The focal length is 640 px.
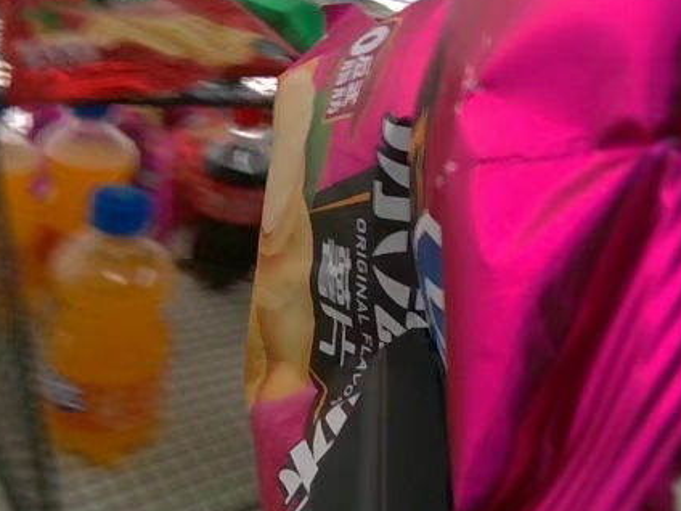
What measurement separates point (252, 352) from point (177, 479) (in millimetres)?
228

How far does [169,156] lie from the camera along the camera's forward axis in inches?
20.29

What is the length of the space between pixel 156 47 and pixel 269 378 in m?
0.221

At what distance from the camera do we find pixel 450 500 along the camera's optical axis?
2.51 inches

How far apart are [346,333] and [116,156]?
35.9cm

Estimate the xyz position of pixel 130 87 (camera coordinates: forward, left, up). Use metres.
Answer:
(0.311, 0.101, 0.080)

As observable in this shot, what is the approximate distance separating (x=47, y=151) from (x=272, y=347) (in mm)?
344

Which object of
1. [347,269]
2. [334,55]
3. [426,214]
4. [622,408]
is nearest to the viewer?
[622,408]

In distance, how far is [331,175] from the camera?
124 mm

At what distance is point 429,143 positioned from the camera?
0.268 feet

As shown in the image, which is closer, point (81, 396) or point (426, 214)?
point (426, 214)

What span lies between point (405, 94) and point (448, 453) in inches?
2.35

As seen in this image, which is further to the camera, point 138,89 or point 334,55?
point 138,89

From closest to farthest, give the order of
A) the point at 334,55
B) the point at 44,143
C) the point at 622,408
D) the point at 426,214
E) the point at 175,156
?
the point at 622,408 → the point at 426,214 → the point at 334,55 → the point at 44,143 → the point at 175,156

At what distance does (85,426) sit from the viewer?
1.152 ft

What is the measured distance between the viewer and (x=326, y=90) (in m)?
0.136

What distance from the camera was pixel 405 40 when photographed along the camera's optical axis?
109 mm

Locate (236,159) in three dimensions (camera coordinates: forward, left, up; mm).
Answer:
(495, 80, 73)

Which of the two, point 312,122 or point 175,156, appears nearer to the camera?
point 312,122

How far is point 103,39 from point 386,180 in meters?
0.240

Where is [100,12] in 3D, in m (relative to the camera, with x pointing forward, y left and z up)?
(0.304, 0.112, 0.114)

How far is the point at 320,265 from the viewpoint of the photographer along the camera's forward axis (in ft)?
0.416

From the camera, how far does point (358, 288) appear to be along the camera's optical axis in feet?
0.371
